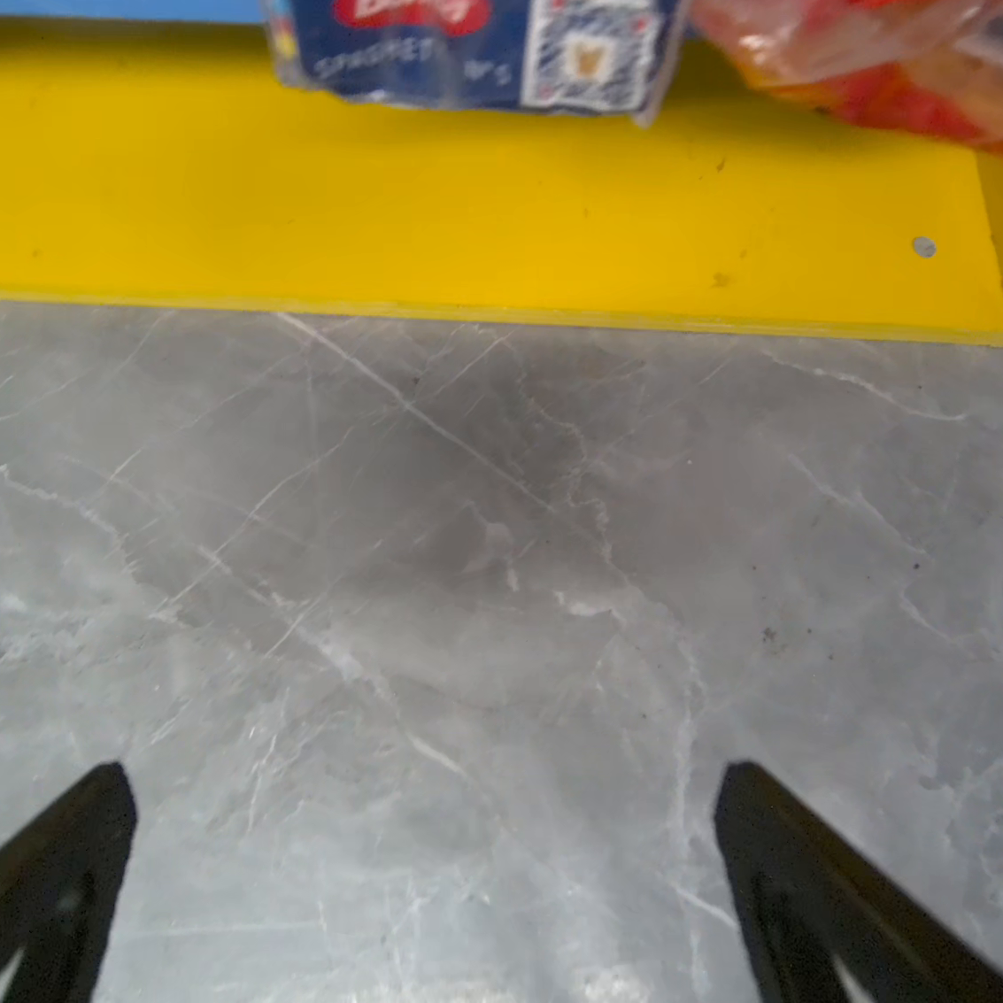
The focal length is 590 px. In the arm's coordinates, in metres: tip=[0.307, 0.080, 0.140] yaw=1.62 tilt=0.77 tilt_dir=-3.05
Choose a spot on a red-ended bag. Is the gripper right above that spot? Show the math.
Red-ended bag: at (968, 41)
Going straight down, the gripper lands at: (432, 710)
Offset right in the image ≈ 0.076 m
Offset up in the image ≈ 0.091 m
Image right, in the arm's axes = (cos(yaw), sin(yaw)) = (cos(1.62), sin(1.62)) = (-0.049, 0.999)
Image up, in the arm's axes = (-sin(yaw), cos(yaw)) = (-0.999, -0.049)
Move = offset right × image right + offset up × image up = 0.076 × (-0.049, 0.999) + 0.091 × (-0.999, -0.049) = (-0.095, 0.071) m
Goal = tip + move = (0.307, 0.080) + (-0.095, 0.071) = (0.212, 0.151) m
Distance to move = √((-0.095)² + 0.071²) = 0.119 m
Lined up (within 0.02 m)? 0.119 ≥ 0.02, so no
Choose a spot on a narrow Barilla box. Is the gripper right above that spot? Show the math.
Narrow Barilla box: at (473, 23)
Going straight down, the gripper lands at: (432, 710)
Offset right in the image ≈ 0.011 m
Offset up in the image ≈ 0.105 m
Image right, in the arm's axes = (cos(yaw), sin(yaw)) = (cos(1.62), sin(1.62)) = (-0.049, 0.999)
Image up, in the arm's axes = (-sin(yaw), cos(yaw)) = (-0.999, -0.049)
Move = offset right × image right + offset up × image up = 0.011 × (-0.049, 0.999) + 0.105 × (-0.999, -0.049) = (-0.105, 0.006) m
Goal = tip + move = (0.307, 0.080) + (-0.105, 0.006) = (0.202, 0.086) m
Distance to move = √((-0.105)² + 0.006²) = 0.105 m
Lined up (within 0.02 m)? 0.105 ≥ 0.02, so no
